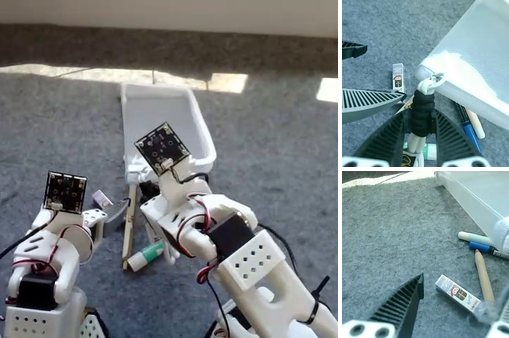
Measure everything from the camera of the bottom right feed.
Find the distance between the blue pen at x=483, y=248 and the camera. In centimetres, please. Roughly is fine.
Roughly 21 cm
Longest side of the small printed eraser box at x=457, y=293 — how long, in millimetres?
Roughly 50 mm
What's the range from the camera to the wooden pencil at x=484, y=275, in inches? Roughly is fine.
Roughly 7 in
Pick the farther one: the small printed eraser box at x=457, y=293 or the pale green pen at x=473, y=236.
The pale green pen
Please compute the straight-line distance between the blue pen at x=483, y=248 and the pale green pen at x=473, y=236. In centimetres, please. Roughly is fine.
Roughly 2 cm
